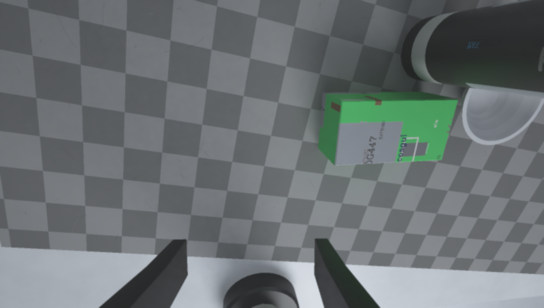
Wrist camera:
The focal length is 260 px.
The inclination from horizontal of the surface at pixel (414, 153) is 0 deg.
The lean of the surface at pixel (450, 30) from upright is 0 deg.
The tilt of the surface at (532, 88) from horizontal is 90 deg.
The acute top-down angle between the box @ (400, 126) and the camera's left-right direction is 1 deg.
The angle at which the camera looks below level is 67 deg.
